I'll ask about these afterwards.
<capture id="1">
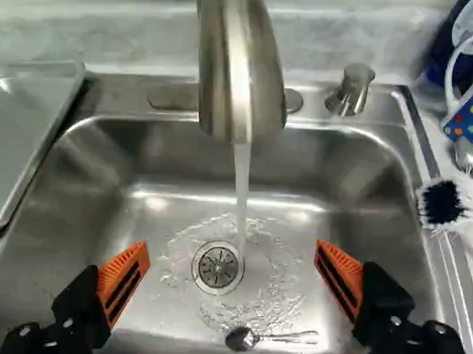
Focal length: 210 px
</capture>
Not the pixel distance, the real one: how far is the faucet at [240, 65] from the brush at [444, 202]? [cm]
The faucet at [240, 65] and the brush at [444, 202] sit about 27.8 cm from each other.
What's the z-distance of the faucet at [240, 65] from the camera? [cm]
The faucet at [240, 65] lies at roughly 11.1 cm from the camera.
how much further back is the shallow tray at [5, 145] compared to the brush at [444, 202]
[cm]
In this image, the shallow tray at [5, 145] is behind the brush at [444, 202] by roughly 9.8 cm.
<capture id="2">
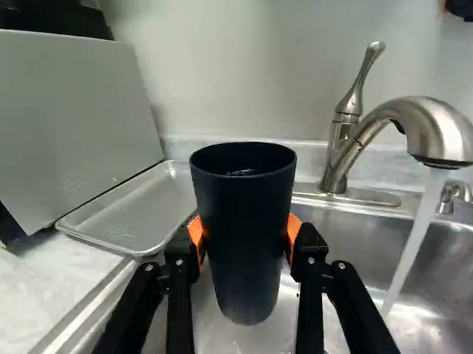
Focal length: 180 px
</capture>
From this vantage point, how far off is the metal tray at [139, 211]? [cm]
Looking through the camera, the metal tray at [139, 211] is about 38.5 cm away.
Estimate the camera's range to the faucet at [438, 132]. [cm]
Along the camera's viewing axis, the faucet at [438, 132] is 13.7 cm out.
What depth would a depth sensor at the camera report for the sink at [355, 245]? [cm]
Looking through the camera, the sink at [355, 245] is about 35.7 cm away.
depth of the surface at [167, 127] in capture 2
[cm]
The surface at [167, 127] in capture 2 has a depth from the camera of 59.2 cm.
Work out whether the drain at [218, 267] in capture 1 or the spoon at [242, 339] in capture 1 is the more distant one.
Of the pair the drain at [218, 267] in capture 1 and the spoon at [242, 339] in capture 1, the one farther out is the drain.
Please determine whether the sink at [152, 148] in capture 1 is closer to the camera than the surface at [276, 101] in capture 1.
no
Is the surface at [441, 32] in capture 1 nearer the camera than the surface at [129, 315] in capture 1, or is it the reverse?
Measured from the camera, the closer of the surface at [441, 32] in capture 1 and the surface at [129, 315] in capture 1 is the surface at [441, 32] in capture 1.
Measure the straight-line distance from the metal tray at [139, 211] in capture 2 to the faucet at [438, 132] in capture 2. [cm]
The vector from the metal tray at [139, 211] in capture 2 to the faucet at [438, 132] in capture 2 has a length of 46.0 cm.
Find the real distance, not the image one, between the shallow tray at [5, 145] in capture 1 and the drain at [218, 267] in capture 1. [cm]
Taking depth into account, the shallow tray at [5, 145] in capture 1 and the drain at [218, 267] in capture 1 are 43.6 cm apart.
